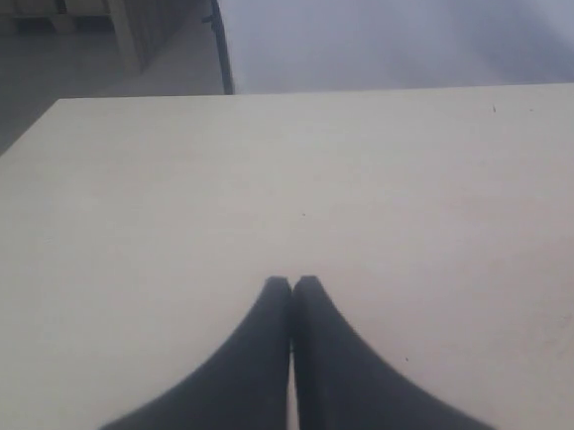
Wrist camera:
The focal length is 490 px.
Give the depth of the spot at pixel 549,364 relative to the camera. Use millimeters. No need to be exact.
301
Guess how far the spot at pixel 261,269 is from the lens. Use millimeters. No need to be exact.
385
How far off is the spot at pixel 122,281 from the spot at pixel 261,269 in millimeters? No need to be exact.
108
